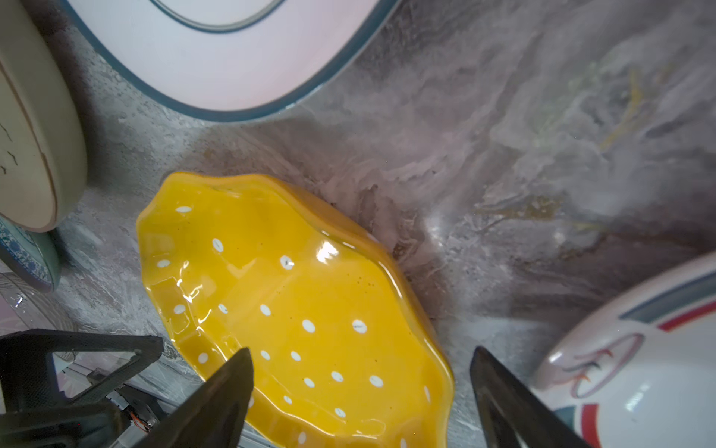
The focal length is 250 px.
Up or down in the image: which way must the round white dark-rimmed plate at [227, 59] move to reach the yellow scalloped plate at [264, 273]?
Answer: down
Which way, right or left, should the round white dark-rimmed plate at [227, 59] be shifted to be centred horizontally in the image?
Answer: right
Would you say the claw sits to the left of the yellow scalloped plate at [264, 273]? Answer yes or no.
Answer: No
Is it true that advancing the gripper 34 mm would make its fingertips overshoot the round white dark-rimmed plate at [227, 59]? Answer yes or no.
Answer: No
